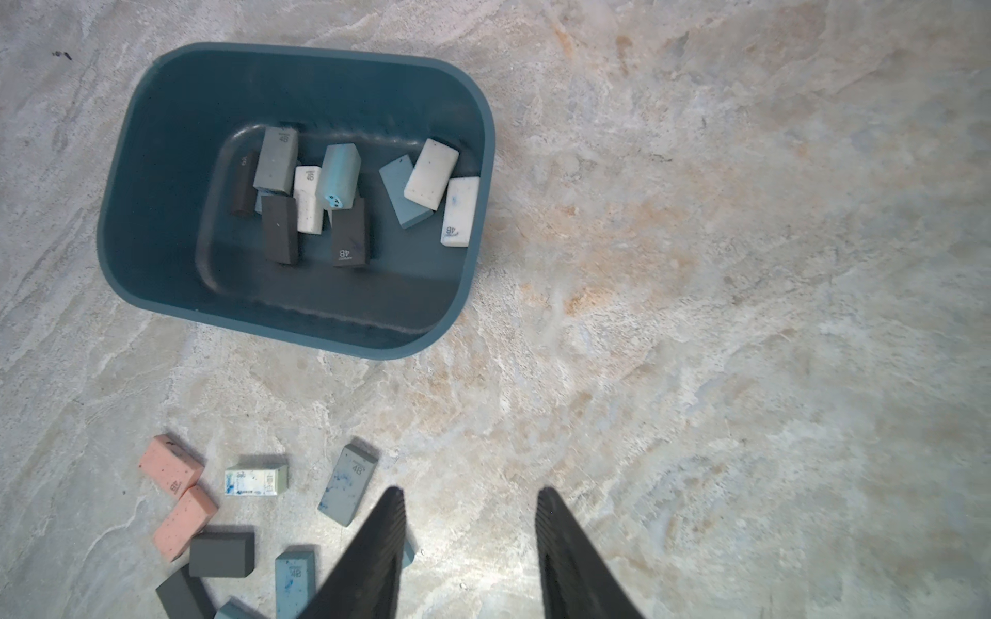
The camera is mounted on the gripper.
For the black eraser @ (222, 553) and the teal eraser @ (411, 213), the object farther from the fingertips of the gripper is the black eraser.
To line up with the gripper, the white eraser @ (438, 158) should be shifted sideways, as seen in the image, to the right.
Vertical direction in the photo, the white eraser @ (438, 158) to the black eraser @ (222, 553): down.
